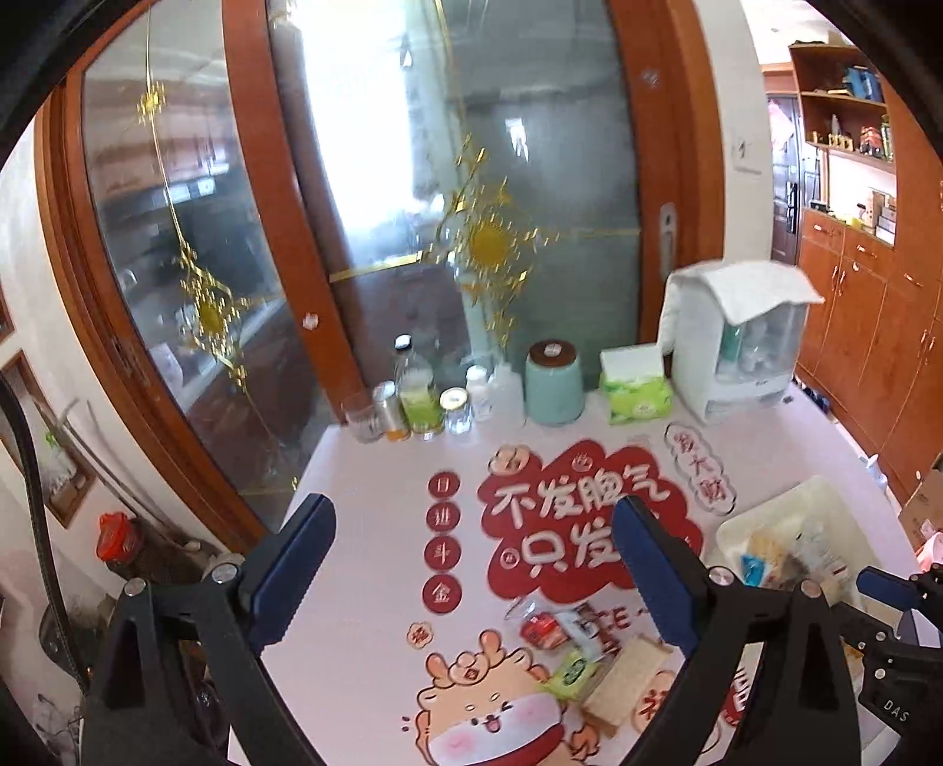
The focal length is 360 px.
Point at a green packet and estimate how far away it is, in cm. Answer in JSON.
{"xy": [640, 400], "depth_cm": 61.0}
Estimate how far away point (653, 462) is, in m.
0.552
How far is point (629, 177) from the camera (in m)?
0.516
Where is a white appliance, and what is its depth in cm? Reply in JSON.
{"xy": [741, 314], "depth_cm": 42.5}
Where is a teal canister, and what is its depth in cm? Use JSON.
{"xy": [551, 370], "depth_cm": 60.7}
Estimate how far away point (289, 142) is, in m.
0.457
